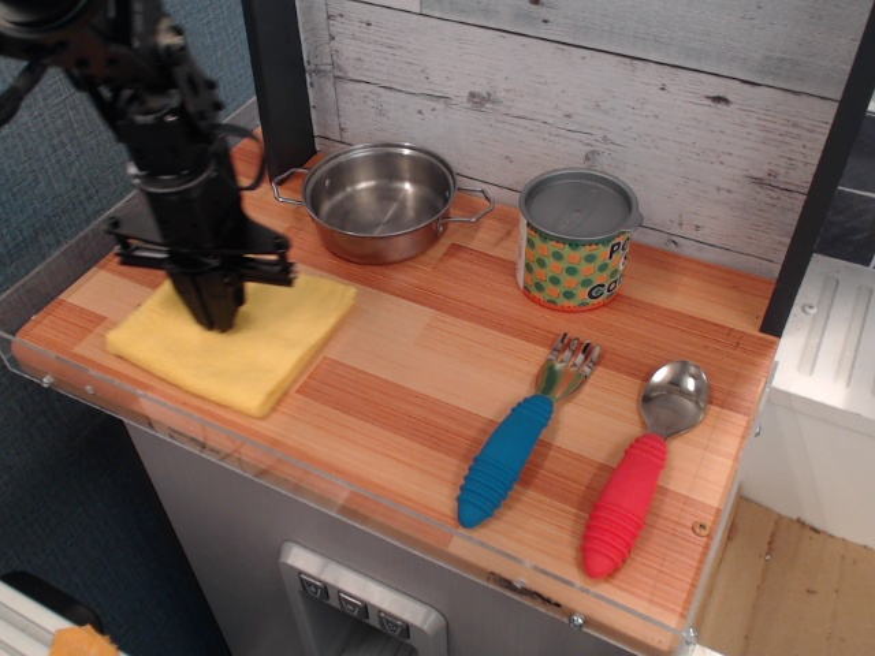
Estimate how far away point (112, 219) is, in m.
0.449
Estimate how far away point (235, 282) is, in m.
0.455
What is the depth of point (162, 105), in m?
0.380
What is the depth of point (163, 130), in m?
0.379
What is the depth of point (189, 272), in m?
0.451
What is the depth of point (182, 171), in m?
0.397
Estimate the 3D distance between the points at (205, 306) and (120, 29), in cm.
18.8
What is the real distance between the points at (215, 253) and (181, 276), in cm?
2.4
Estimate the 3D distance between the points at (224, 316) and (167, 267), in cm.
4.3
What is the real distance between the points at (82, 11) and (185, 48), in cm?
9.0
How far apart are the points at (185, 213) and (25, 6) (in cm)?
15.1
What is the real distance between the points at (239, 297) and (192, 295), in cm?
3.2
